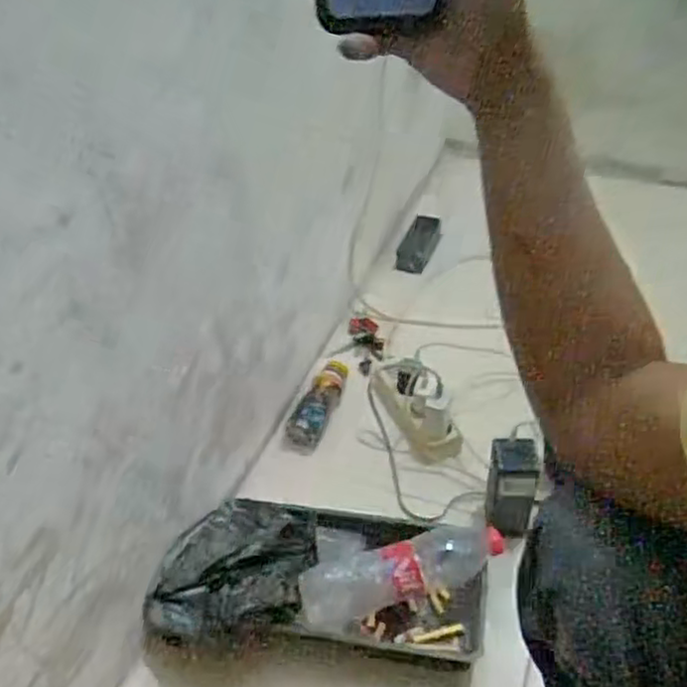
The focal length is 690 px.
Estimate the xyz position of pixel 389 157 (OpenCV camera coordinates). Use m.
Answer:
(0.083, -0.336, 1.233)

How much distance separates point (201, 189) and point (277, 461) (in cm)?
46.9

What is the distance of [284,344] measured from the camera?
985 millimetres

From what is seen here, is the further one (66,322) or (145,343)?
(145,343)

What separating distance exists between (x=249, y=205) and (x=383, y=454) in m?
0.492

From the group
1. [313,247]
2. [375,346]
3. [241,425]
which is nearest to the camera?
[241,425]

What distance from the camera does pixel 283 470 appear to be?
3.120ft

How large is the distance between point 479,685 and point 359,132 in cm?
81.0

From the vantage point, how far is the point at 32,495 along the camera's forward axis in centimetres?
58.7

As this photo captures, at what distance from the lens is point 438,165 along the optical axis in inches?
52.98

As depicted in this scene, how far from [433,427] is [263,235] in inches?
19.60

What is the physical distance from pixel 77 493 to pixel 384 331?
693mm

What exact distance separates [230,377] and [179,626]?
0.920ft

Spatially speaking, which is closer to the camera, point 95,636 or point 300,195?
point 95,636

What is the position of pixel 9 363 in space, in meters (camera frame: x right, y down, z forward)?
(-0.249, 0.015, 0.527)

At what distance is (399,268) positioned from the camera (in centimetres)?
135.1

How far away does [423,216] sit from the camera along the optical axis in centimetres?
137.7

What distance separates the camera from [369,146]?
3.818ft

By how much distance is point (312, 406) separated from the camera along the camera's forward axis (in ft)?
3.357

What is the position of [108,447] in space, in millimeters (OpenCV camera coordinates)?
(-219, 97, 660)

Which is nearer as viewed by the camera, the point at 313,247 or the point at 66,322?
the point at 66,322

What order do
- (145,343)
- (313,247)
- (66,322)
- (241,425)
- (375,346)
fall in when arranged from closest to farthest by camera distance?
1. (66,322)
2. (145,343)
3. (241,425)
4. (375,346)
5. (313,247)

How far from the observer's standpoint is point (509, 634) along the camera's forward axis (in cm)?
73.6
